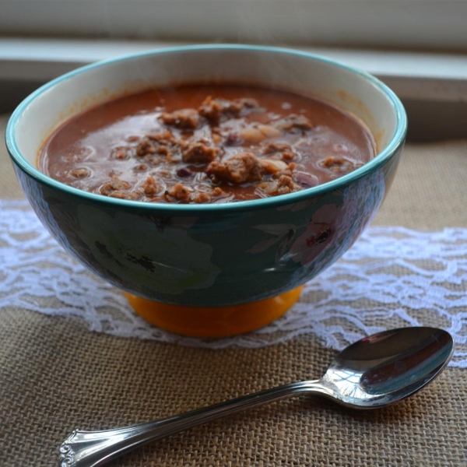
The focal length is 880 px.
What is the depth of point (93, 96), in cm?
40.3
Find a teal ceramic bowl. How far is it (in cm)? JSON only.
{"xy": [208, 232], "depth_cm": 29.2}
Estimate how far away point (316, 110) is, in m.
0.403
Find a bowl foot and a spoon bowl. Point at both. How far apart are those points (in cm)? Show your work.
Bowl foot: at (214, 315), depth ≈ 36.0 cm
Spoon bowl: at (387, 366), depth ≈ 33.3 cm
Offset across the image ≈ 6.8 cm
Depth offset = 36.0 - 33.3 = 2.7 cm
Total distance = √(offset across the image² + depth offset²) = √(6.8² + 2.7²) = 7.3 cm
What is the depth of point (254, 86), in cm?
43.0
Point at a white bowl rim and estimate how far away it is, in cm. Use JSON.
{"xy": [214, 206], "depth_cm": 28.7}
